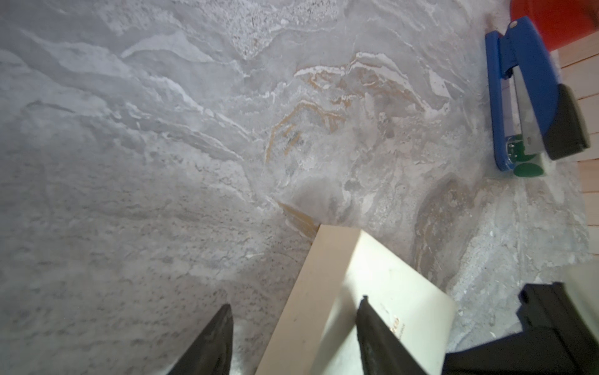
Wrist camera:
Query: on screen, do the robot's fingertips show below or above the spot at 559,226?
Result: Below.
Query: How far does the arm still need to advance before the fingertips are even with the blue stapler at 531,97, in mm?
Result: 176 mm.
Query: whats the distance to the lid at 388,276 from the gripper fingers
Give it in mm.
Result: 48 mm.
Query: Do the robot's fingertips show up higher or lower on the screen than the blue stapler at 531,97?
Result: Lower.
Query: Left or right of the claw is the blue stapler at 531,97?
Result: Right.
